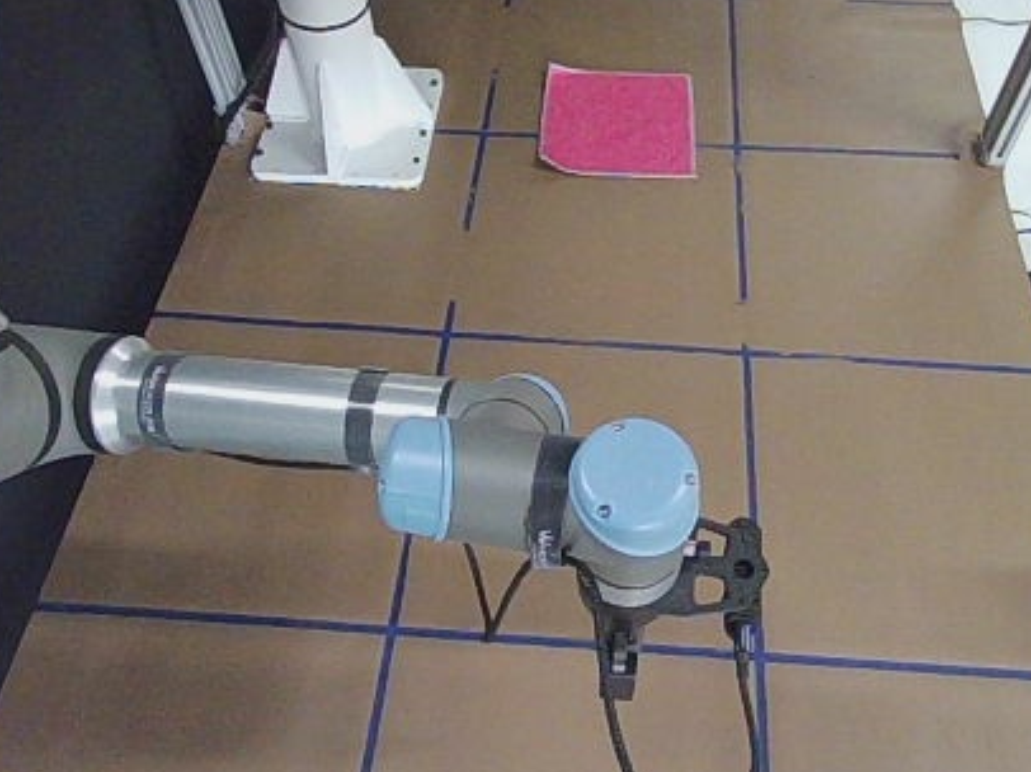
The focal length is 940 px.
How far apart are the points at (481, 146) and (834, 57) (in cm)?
62.8
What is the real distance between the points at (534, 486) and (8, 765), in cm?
74.6
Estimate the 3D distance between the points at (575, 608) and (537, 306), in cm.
42.9
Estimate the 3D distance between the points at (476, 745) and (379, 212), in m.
0.766
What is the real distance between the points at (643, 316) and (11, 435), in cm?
80.1
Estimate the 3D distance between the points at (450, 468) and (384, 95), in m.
0.987
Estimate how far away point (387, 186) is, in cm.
140.4
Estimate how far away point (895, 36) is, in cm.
162.6
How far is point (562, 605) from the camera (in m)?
1.036
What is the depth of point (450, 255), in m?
1.334
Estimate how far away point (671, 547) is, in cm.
55.5
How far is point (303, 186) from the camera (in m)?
1.407
